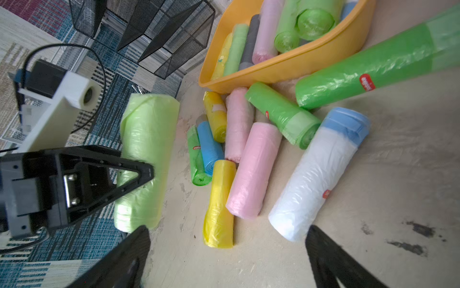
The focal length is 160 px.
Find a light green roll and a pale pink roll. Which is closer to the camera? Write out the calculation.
Light green roll: pixel (241, 28), depth ≈ 38.7 cm
Pale pink roll: pixel (248, 190), depth ≈ 23.3 cm
Depths: 23.3 < 38.7
Closer to the camera: pale pink roll
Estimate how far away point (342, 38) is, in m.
0.185
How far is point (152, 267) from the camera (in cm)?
42.7
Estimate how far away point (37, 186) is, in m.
0.139
